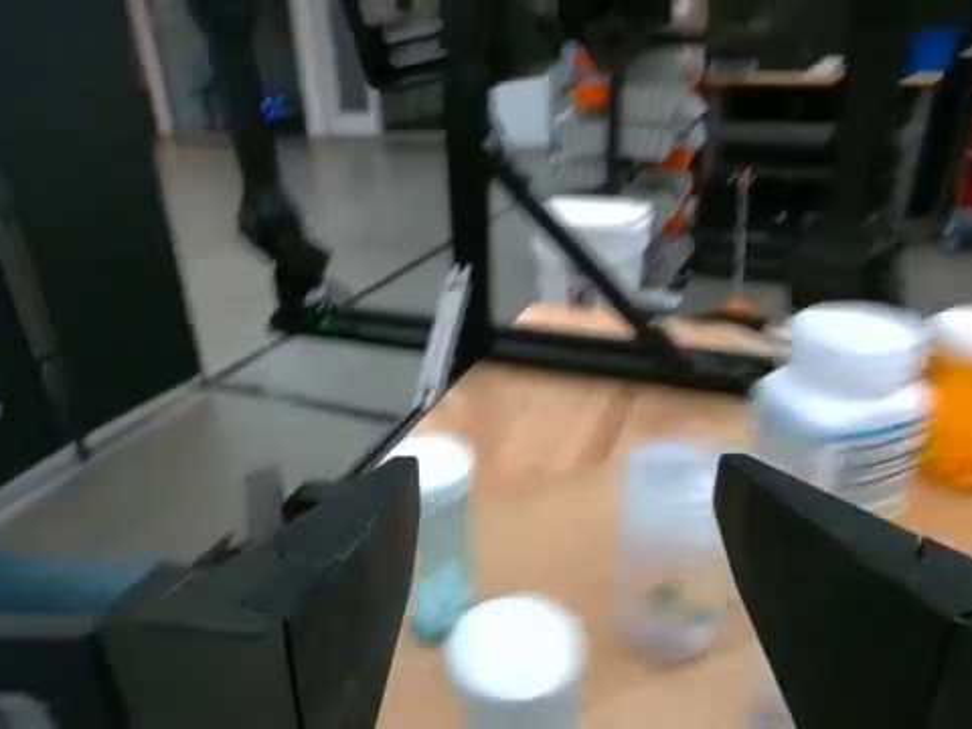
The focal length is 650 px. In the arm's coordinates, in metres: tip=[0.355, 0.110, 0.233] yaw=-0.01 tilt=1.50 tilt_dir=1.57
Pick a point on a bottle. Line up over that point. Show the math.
Bottle: pixel (845, 401)
Going straight down, the gripper lands at: (566, 649)
Gap right in the picture ≈ 0.095 m
Gap up in the picture ≈ 0.090 m
Picture right, in the arm's axes = (cos(yaw), sin(yaw)) = (cos(-0.01), sin(-0.01)) = (1.000, -0.010)
Picture up, in the arm's axes = (-sin(yaw), cos(yaw)) = (0.010, 1.000)
Move = gap right * picture right + gap up * picture up = 0.095 * (1.000, -0.010) + 0.090 * (0.010, 1.000) = (0.096, 0.089) m
New position = tip + move = (0.355, 0.110) + (0.096, 0.089) = (0.451, 0.199) m
Distance to move = sqrt(0.096^2 + 0.089^2) = 0.131 m
Lined up already (within 0.02 m)? 0.131 >= 0.02, so no
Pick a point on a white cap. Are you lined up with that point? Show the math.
White cap: pixel (857, 337)
Going straight down, the gripper lands at: (566, 649)
Gap right in the picture ≈ 0.100 m
Gap up in the picture ≈ 0.098 m
Picture right, in the arm's axes = (cos(yaw), sin(yaw)) = (cos(-0.01), sin(-0.01)) = (1.000, -0.010)
Picture up, in the arm's axes = (-sin(yaw), cos(yaw)) = (0.010, 1.000)
Move = gap right * picture right + gap up * picture up = 0.100 * (1.000, -0.010) + 0.098 * (0.010, 1.000) = (0.101, 0.097) m
New position = tip + move = (0.355, 0.110) + (0.101, 0.097) = (0.456, 0.207) m
Distance to move = sqrt(0.101^2 + 0.097^2) = 0.140 m
Lined up (within 0.02 m)? 0.140 >= 0.02, so no
